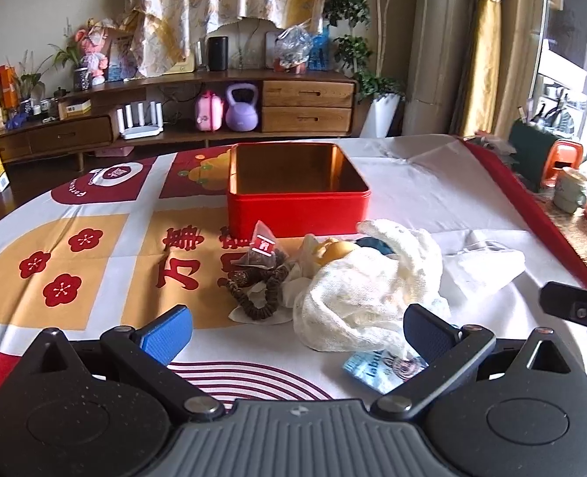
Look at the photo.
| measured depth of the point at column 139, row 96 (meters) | 1.594 |
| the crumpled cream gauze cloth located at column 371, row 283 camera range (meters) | 0.280 |
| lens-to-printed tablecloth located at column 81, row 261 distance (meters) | 0.355 |
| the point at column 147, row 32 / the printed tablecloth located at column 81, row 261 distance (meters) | 1.636 |
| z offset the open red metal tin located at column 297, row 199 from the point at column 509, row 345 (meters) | 0.306 |
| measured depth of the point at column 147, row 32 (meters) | 1.400 |
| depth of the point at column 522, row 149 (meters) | 0.604 |
